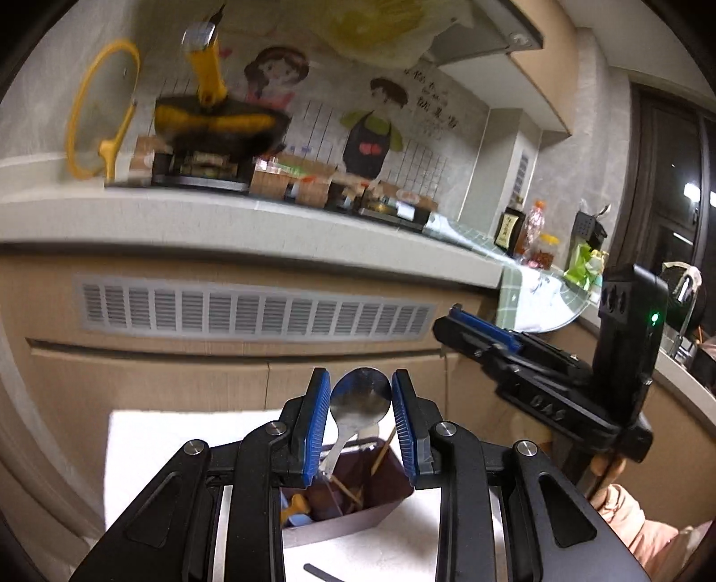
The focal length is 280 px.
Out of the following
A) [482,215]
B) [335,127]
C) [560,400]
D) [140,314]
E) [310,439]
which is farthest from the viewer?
[482,215]

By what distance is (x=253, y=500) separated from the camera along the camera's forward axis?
0.153ft

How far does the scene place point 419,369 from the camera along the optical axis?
22.39 inches

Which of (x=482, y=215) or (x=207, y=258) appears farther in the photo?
(x=482, y=215)

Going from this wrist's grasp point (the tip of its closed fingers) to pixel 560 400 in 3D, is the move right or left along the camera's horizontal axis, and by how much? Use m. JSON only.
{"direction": "right", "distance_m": 0.101}

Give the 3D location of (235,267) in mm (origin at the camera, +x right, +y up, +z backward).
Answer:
(-151, 43, -313)

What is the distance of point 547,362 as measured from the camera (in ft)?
0.57

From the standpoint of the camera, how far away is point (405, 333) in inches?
19.65

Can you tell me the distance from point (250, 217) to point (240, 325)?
0.499 feet

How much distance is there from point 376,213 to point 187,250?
43.6 cm

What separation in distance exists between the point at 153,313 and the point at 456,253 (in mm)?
460

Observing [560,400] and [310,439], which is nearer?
[310,439]

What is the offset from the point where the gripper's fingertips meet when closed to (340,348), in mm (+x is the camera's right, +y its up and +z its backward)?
(-29, -40, -315)

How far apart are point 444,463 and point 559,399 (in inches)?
3.35

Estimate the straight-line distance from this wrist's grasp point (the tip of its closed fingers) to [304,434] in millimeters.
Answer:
59

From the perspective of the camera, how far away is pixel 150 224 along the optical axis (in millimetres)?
220

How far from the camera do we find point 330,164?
83.9 centimetres

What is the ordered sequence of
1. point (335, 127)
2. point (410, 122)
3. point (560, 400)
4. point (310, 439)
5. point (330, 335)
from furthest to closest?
1. point (410, 122)
2. point (335, 127)
3. point (330, 335)
4. point (560, 400)
5. point (310, 439)

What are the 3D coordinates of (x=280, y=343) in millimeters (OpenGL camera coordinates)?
(-114, -60, -390)

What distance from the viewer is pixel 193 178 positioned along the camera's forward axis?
41.1 cm

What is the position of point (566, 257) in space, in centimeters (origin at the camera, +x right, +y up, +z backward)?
(88.2, 18.9, -91.3)

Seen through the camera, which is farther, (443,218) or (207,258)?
(443,218)

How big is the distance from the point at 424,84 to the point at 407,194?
481 millimetres

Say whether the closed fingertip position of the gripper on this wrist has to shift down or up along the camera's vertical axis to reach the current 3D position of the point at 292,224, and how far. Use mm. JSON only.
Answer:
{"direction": "up", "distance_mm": 123}

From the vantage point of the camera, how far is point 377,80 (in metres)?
0.74

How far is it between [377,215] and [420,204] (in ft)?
1.79

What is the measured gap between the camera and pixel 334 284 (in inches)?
15.25
